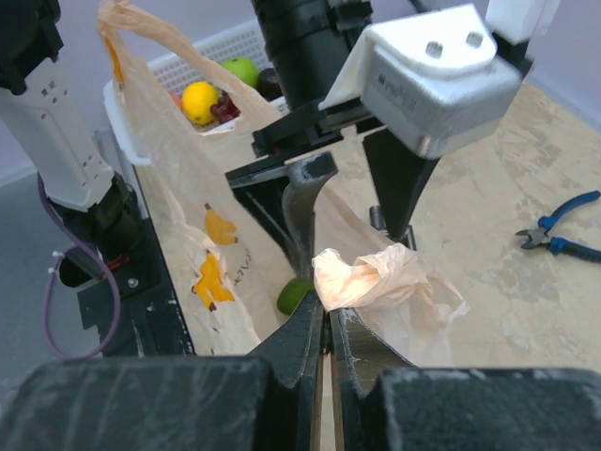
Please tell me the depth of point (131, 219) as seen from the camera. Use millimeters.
Approx. 633 millimeters
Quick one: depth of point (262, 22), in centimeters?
Approx. 21.2 centimeters
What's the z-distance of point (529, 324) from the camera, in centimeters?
Approx. 47.7 centimeters
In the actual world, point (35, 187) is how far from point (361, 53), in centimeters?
Approx. 79.2 centimeters
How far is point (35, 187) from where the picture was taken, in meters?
Approx. 0.768 meters
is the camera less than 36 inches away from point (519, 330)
Yes
